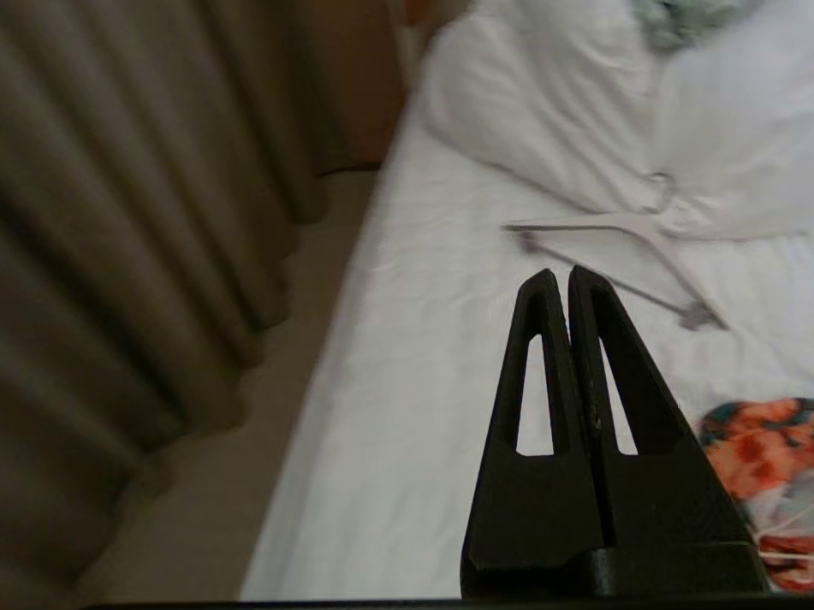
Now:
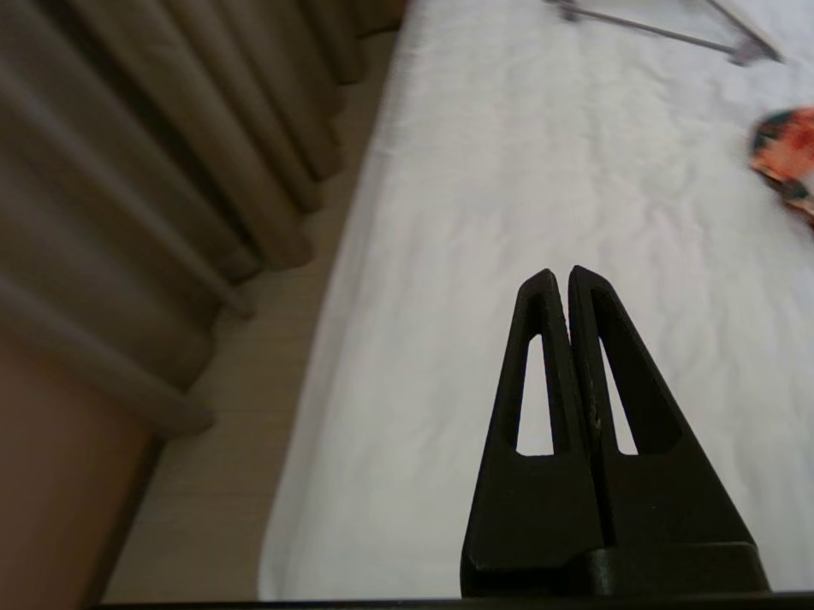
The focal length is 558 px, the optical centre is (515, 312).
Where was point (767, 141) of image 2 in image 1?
[714, 440]
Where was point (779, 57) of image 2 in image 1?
[725, 326]
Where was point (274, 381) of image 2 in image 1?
[181, 576]
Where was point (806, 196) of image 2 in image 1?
[751, 523]
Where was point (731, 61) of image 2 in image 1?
[681, 324]
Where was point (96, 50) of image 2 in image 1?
[34, 224]
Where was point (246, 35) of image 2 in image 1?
[203, 201]
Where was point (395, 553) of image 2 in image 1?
out of view
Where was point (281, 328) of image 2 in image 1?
[199, 505]
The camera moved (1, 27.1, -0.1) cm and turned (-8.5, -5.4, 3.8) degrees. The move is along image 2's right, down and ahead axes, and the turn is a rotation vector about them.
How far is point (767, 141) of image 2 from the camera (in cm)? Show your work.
Same point in image 1: (714, 440)
Lens distortion: small
Without the rotation = (714, 440) rotated by (8.5, 5.4, -3.8) degrees = (776, 343)
Disparity in y = 343 − 141 = 202 px
Pixels from centre = 343 − 312 = 31 px
Depth = (focal length × move down − pixels from centre × move ahead) / disparity = (558 × 27.1 − 31 × (-0.1)) / 202 = (15121.8 − (-3.1)) / 202 = 15124.9 / 202 = 74.9 cm
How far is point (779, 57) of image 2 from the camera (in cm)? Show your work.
Same point in image 1: (725, 326)
Lens distortion: small
Without the rotation = (725, 326) rotated by (8.5, 5.4, -3.8) degrees = (787, 225)
Disparity in y = 225 − 57 = 168 px
Pixels from centre = 225 − 312 = -87 px
Depth = (focal length × move down − pixels from centre × move ahead) / disparity = (558 × 27.1 − (-87) × (-0.1)) / 168 = (15121.8 − 8.7) / 168 = 15113.1 / 168 = 90.0 cm
